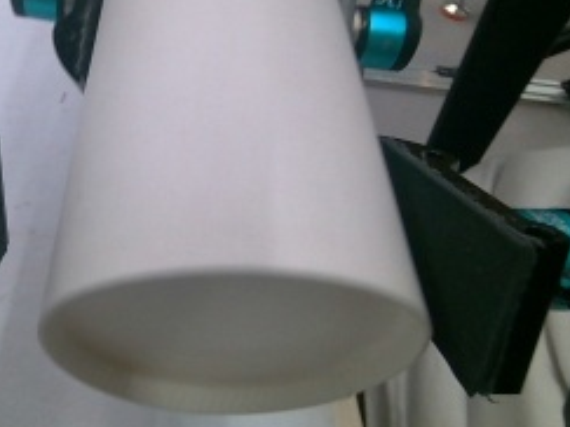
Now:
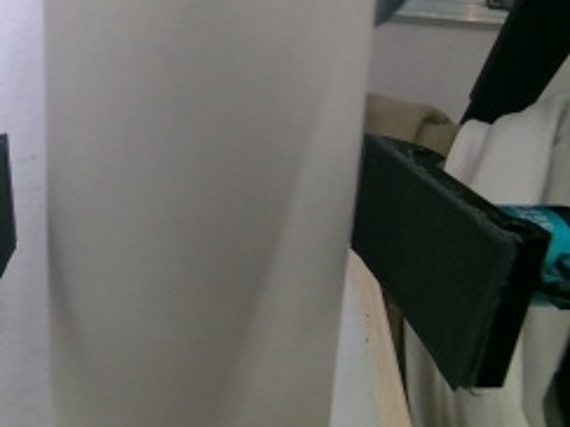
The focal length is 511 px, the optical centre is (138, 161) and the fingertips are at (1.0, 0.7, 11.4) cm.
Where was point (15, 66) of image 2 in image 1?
[10, 119]
